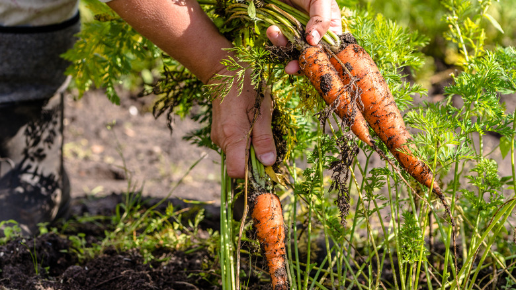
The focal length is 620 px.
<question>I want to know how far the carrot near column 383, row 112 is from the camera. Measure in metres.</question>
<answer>0.587 m or so.</answer>
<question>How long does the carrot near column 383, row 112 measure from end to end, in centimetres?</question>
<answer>Looks like 19.5 cm.</answer>
